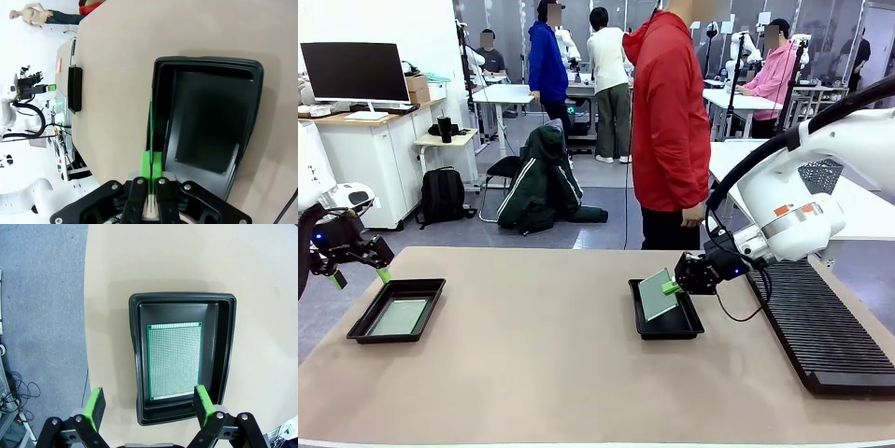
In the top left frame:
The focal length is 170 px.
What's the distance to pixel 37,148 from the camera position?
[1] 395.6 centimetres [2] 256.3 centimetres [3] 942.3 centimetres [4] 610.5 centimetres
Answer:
2
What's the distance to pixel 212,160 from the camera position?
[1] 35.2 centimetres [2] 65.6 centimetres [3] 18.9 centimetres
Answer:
3
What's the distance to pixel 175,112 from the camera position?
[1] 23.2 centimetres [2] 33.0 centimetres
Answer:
1
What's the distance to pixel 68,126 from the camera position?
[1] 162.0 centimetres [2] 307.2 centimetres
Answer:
1
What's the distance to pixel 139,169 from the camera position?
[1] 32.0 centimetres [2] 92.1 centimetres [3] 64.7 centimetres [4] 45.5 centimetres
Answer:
1
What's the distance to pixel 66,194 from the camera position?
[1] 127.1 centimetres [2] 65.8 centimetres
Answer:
2
